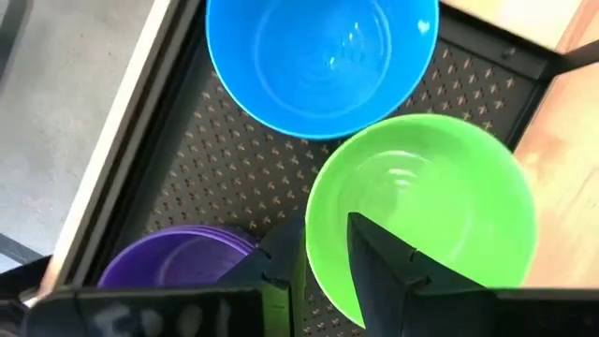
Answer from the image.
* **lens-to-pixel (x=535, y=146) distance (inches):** 8.2
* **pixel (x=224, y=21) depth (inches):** 7.1
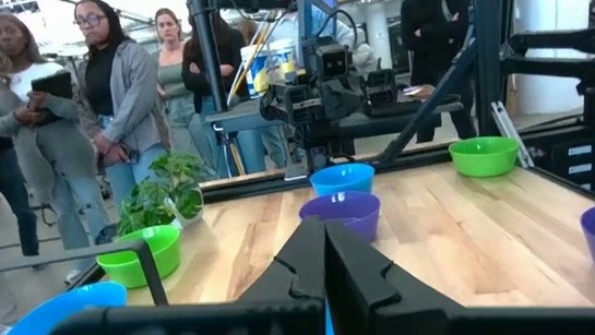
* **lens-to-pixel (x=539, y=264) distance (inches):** 15.2
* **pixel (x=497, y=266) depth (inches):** 15.7
